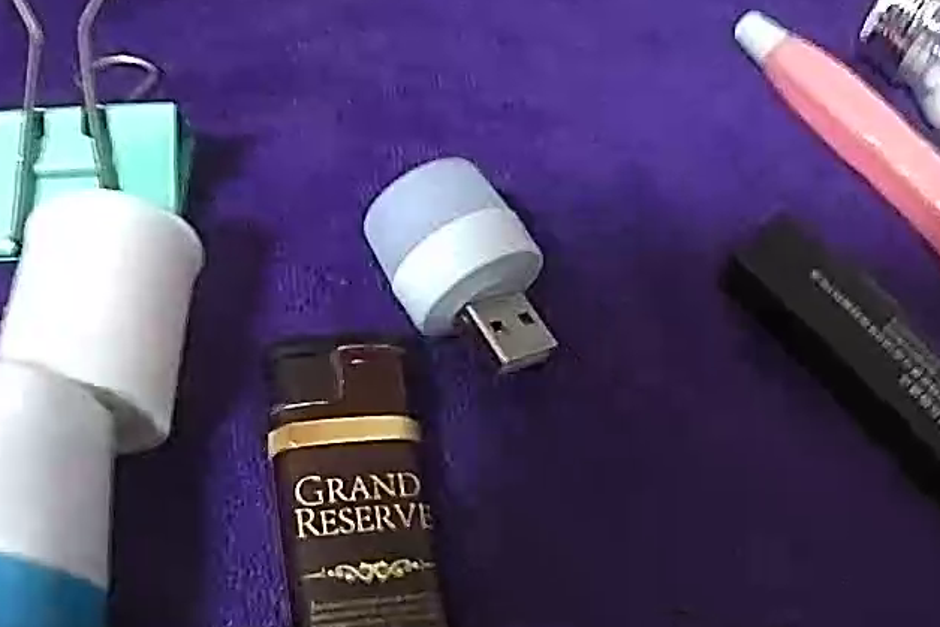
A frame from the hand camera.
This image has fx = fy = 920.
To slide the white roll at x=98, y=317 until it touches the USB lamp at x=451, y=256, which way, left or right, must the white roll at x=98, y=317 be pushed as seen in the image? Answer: right
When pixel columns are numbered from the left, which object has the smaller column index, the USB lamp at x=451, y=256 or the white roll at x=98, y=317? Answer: the white roll
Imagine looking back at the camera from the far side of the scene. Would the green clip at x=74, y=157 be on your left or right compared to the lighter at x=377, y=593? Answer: right
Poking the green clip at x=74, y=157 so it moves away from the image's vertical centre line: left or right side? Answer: right
